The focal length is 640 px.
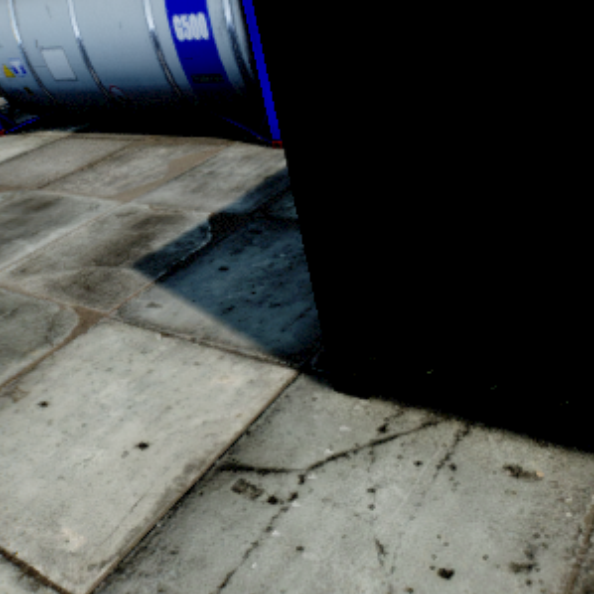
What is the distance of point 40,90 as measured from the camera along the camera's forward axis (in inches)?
440

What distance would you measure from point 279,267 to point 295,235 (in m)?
0.62

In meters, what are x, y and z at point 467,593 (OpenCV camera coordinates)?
(0.74, 1.28, 2.70)

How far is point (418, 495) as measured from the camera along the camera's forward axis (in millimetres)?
3191

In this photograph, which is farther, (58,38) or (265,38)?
(58,38)

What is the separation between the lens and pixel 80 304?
573 cm

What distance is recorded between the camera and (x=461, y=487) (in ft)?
10.4

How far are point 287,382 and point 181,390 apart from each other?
73 centimetres

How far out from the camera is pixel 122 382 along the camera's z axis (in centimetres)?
457

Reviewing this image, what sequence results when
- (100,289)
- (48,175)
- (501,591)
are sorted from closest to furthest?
(501,591) < (100,289) < (48,175)

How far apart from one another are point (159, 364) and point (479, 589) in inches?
109

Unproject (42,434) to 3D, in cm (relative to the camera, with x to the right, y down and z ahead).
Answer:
(-165, 90, 425)

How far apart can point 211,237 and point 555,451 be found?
4.15 metres

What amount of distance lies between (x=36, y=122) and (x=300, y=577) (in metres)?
11.1

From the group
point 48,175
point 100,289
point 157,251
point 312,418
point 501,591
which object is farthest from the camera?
point 48,175

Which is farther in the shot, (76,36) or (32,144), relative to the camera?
(32,144)

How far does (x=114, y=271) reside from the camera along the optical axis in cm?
621

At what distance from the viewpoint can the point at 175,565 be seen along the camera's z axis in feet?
10.3

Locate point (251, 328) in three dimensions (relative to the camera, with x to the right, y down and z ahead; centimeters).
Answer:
(-34, 24, 485)

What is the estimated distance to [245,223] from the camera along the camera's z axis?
6.61 meters

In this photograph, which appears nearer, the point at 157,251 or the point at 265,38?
the point at 265,38

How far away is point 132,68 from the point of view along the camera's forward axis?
9470mm

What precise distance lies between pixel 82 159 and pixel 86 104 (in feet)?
5.00
